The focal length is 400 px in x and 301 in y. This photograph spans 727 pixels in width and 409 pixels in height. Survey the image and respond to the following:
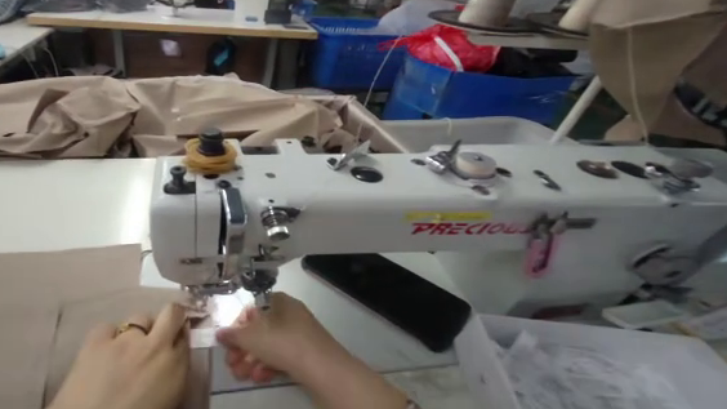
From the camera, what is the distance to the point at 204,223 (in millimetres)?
249

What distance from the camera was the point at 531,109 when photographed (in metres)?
1.71

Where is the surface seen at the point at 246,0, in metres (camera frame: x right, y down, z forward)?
(-0.482, -1.173, 1.515)

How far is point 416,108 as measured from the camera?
1663mm

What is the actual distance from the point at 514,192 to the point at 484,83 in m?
1.43

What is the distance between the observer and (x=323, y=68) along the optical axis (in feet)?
5.96

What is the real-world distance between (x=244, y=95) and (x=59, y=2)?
1.29 m

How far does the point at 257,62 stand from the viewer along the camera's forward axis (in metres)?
1.90

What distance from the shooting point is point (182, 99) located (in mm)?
689

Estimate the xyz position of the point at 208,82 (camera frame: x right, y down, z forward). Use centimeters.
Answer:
(-29.8, -31.0, 70.9)

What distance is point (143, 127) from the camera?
0.62 m

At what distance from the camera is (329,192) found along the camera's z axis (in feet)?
0.89

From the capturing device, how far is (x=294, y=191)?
0.26 metres

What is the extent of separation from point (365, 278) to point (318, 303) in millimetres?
459

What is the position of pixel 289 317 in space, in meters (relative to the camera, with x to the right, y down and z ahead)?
(-0.061, 0.114, 0.344)

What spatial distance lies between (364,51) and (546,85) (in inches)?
29.64

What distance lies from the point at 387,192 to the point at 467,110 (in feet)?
4.92
